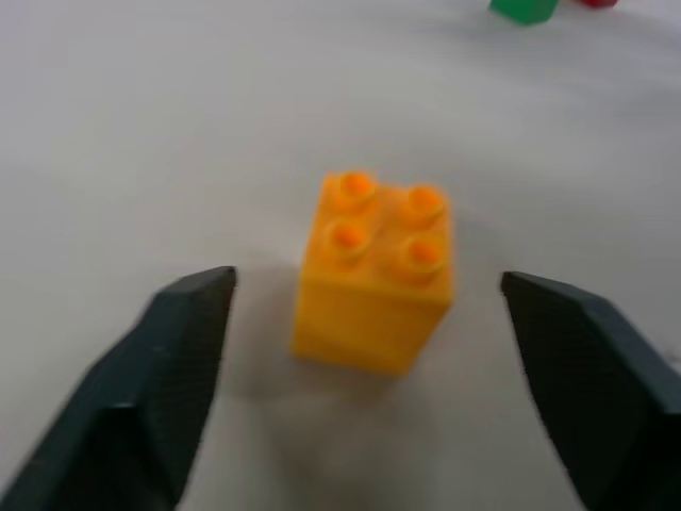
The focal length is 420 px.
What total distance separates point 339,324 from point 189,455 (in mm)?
41

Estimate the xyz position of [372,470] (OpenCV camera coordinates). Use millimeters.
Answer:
(7, 48, 93)

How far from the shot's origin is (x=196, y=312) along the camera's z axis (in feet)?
0.244

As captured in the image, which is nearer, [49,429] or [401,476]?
[49,429]

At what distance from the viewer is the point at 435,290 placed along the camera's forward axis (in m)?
0.088

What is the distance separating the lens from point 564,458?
0.072 meters

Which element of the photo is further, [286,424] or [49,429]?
[286,424]

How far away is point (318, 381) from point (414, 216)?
1.85 inches

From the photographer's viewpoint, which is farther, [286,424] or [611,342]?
[286,424]

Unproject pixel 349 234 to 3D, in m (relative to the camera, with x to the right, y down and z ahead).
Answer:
(0.002, -0.005, 0.093)

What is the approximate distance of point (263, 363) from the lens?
105mm

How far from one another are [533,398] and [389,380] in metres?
0.036

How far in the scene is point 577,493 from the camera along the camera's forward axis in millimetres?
69

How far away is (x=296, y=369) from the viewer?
106 mm

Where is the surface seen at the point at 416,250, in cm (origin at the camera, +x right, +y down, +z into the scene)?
(1.6, -0.1, 9.1)

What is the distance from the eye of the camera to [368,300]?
0.296ft

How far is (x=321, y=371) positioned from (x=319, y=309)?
2.1 cm

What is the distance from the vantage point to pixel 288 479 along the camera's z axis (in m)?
0.090

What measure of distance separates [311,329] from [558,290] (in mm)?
54

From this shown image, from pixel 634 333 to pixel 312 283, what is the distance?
0.191ft

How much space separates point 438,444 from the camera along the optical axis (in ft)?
0.318
